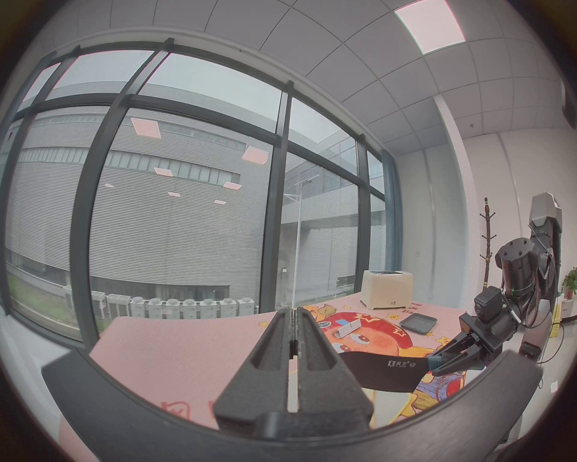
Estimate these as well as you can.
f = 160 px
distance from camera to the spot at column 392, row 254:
2.3 m
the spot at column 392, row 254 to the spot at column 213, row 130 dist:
2.9 m
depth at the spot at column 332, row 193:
1.8 m
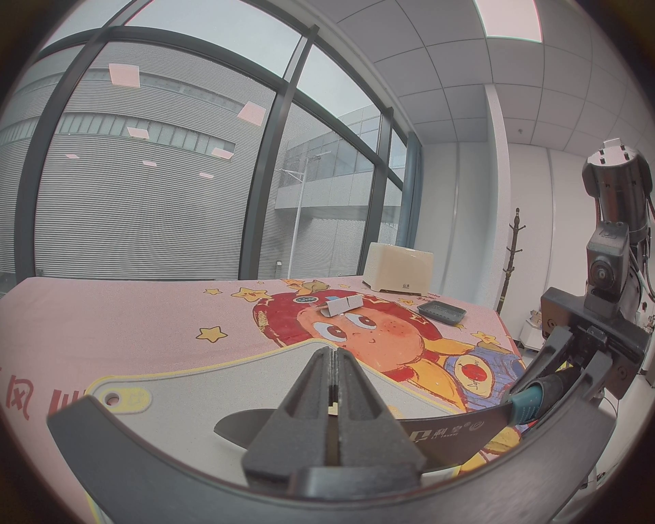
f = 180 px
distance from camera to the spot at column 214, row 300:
0.3 m
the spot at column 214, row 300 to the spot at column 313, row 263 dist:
1.3 m
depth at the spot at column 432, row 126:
2.0 m
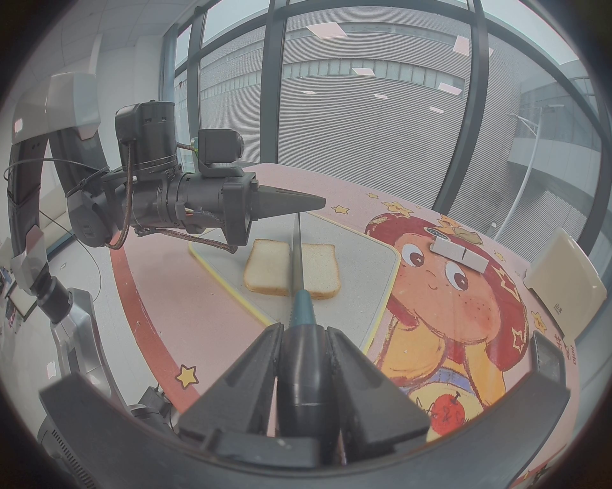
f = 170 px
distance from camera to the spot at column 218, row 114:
1.5 m
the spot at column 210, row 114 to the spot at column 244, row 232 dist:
2.5 m
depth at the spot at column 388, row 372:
0.1 m
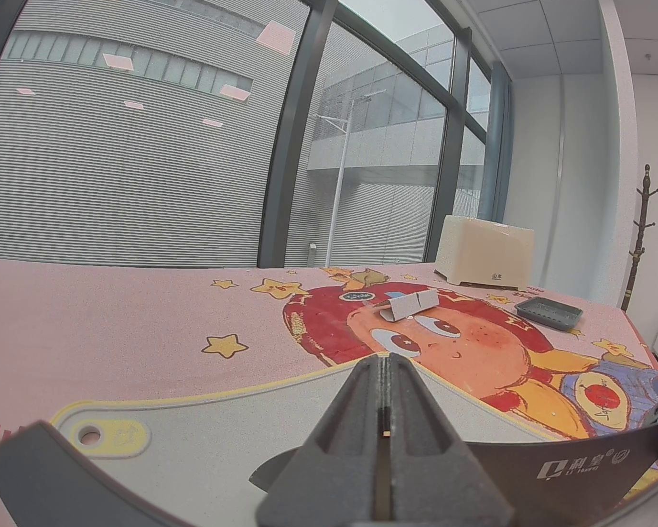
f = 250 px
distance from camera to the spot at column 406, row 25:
1.3 m
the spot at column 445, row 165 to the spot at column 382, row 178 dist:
0.8 m
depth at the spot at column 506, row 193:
2.3 m
